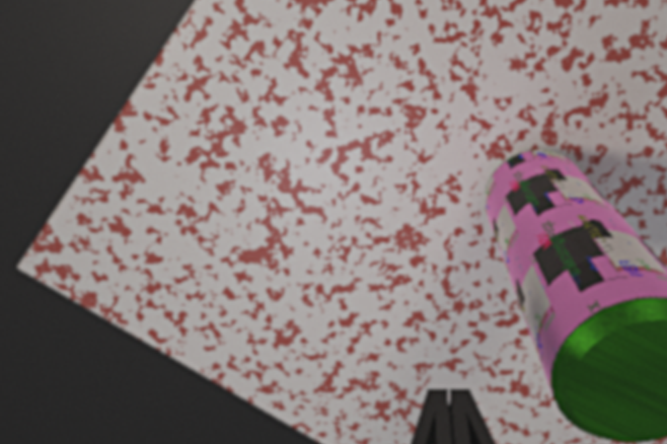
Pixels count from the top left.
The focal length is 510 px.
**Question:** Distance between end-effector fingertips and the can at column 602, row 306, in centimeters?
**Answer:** I'd put it at 5.2 centimeters.

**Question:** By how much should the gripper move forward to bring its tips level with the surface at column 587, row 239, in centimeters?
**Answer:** Estimated 5.5 centimeters.

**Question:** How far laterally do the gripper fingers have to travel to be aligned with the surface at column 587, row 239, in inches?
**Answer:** Roughly 2.0 inches to the right for the surface at column 587, row 239.

